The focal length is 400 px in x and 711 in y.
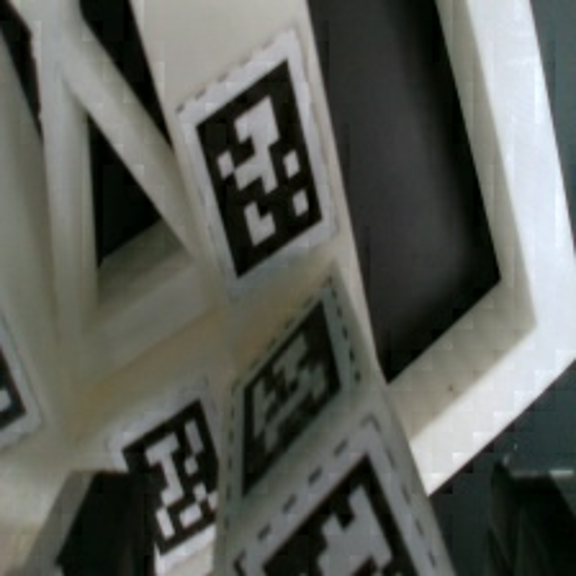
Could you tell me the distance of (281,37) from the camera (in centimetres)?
7.5

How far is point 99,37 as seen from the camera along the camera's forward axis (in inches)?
6.49

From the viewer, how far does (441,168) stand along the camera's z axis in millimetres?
188

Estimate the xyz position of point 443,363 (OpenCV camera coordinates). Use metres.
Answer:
(0.073, 0.022, 0.196)

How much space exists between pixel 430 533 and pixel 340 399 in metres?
0.018

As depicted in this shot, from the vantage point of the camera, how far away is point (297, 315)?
3.27 inches

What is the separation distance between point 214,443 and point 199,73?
4.6 cm

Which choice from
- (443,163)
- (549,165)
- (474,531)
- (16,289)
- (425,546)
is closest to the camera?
(425,546)

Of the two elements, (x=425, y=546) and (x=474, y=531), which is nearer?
(x=425, y=546)

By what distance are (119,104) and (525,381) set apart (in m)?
0.175

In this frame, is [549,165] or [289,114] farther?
[549,165]

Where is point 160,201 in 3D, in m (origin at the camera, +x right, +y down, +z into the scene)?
(-0.028, -0.010, 0.086)

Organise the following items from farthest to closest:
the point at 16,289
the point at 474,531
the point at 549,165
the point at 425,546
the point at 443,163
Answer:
1. the point at 474,531
2. the point at 443,163
3. the point at 549,165
4. the point at 16,289
5. the point at 425,546

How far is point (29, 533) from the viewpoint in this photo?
94 millimetres

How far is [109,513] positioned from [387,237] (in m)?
0.149

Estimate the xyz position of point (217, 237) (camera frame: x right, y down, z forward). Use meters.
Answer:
(-0.015, -0.005, 0.082)

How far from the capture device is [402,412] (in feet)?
0.639

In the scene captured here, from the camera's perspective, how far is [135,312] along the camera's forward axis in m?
0.091

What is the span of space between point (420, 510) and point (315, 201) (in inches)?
1.50

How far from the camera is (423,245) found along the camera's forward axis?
0.196 m

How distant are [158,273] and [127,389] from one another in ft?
0.053

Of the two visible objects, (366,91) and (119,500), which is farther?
(366,91)

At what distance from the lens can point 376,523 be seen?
60 mm
